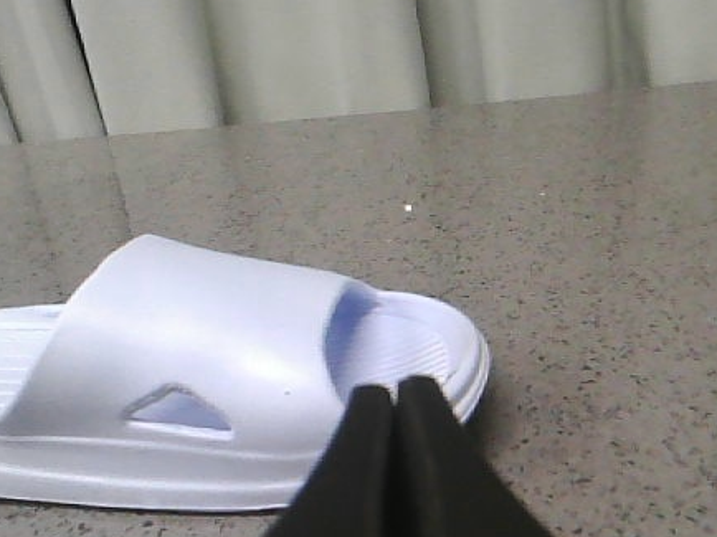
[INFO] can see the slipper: true
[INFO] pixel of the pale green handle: no pale green handle visible
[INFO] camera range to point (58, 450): 10 inches
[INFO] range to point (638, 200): 16 inches
